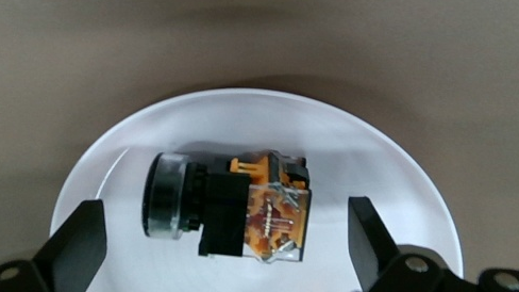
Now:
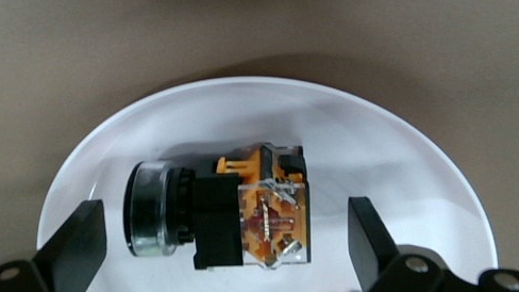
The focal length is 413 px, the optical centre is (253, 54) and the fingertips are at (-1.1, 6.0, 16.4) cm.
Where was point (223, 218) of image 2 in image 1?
[232, 211]
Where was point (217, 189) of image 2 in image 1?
[229, 185]
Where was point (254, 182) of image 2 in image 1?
[263, 184]
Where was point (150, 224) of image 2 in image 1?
[166, 209]
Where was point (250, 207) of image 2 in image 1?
[257, 205]
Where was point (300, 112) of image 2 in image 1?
[304, 125]
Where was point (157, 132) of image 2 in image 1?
[175, 129]
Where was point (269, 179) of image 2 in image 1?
[277, 183]
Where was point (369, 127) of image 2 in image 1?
[364, 146]
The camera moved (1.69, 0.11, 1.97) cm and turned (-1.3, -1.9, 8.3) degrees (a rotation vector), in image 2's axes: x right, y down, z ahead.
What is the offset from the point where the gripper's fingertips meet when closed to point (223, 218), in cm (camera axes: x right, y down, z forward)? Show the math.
Match in image 1: (232, 211)
Lens distortion: small
With the camera's turn undone = (232, 211) rotated by (1.3, 1.9, -8.3) degrees = (268, 201)
Shift in x = 268 − 223 = 45 px
Pixels from centre = 268 − 253 = 15 px
Depth = (focal length × move right − pixels from centre × move ahead) ÷ shift = (413 × 1.69 − 15 × 1.97) ÷ 45 = (697.97 − 29.55) ÷ 45 = 668.42 ÷ 45 = 14.9 cm
Right of the camera = (x − centre x) × depth ÷ focal length = (223 − 253) × 14.9 ÷ 413 = -1.1 cm
Down from the camera = (y − centre y) × depth ÷ focal length = (218 − 54) × 14.9 ÷ 413 = 5.9 cm
Offset = (right, down, depth) − fingertips = (-1.1, 5.9, 14.9) − (-1.1, 6.0, 16.4) = (0.0, -0.1, -1.5) cm
If I closed now, would that point be between the fingertips? yes
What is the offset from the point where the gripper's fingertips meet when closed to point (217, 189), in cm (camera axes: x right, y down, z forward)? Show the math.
Match in image 1: (229, 185)
Lens distortion: small
With the camera's turn undone = (229, 185) rotated by (1.3, 1.9, -8.3) degrees = (261, 176)
Shift in x = 261 − 217 = 44 px
Pixels from centre = 261 − 253 = 8 px
Depth = (focal length × move right − pixels from centre × move ahead) ÷ shift = (413 × 1.69 − 8 × 1.97) ÷ 44 = (697.97 − 15.76) ÷ 44 = 682.21 ÷ 44 = 15.5 cm
Right of the camera = (x − centre x) × depth ÷ focal length = (217 − 253) × 15.5 ÷ 413 = -1.4 cm
Down from the camera = (y − centre y) × depth ÷ focal length = (189 − 54) × 15.5 ÷ 413 = 5.1 cm
Offset = (right, down, depth) − fingertips = (-1.4, 5.1, 15.5) − (-1.1, 6.0, 16.4) = (-0.3, -0.9, -0.9) cm
If I closed now, would that point be between the fingertips? maybe
